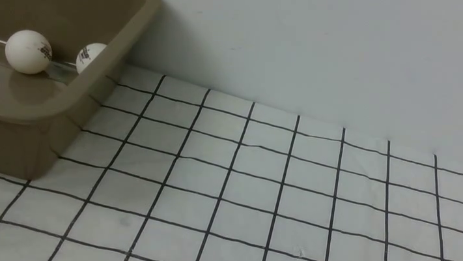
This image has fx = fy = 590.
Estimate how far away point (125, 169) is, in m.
0.490
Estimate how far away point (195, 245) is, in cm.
44.6
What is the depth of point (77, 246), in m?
0.420
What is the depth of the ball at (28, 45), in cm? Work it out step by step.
Real size ≈ 3.9 cm
Endpoints: (28, 30), (28, 74)
Size in pixels = 74 - 30 = 44 px
Depth = focal length · real size / size in pixels = 590 · 3.9 / 44 = 52.3 cm
